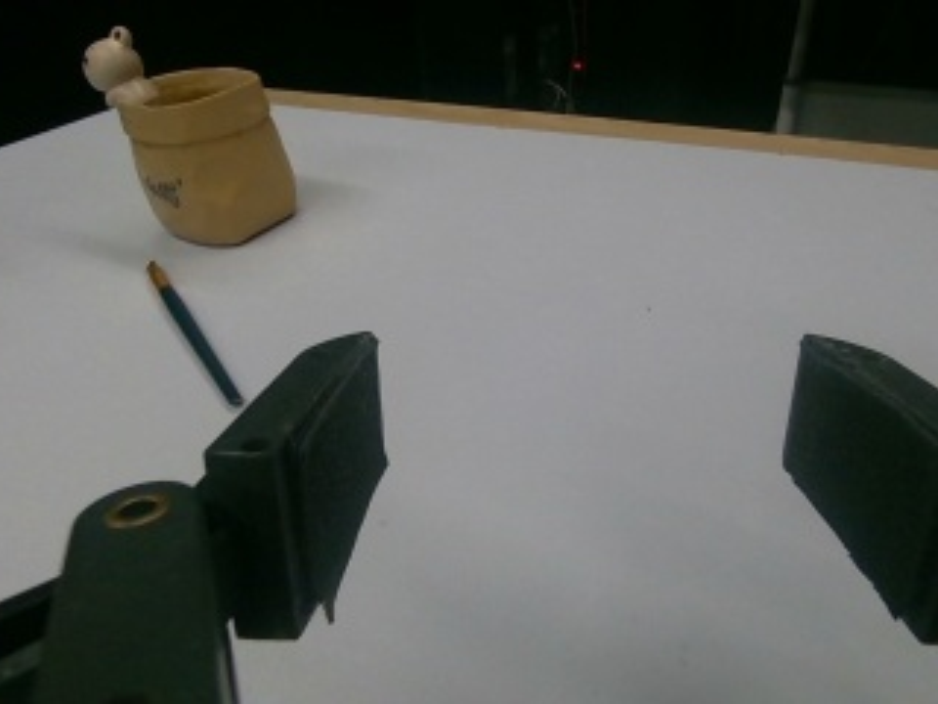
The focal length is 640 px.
**Is the tan cup narrower than a width of 40mm?**
nope

**Tell me the move, in the camera's own directions (left/right, up/down, forward/back), that brings the tan cup near x=203, y=139 to where the pen near x=174, y=303 is. Give it in millimeters. A rough figure will do. Count right and up and forward as positive.**
[-2, -83, -22]

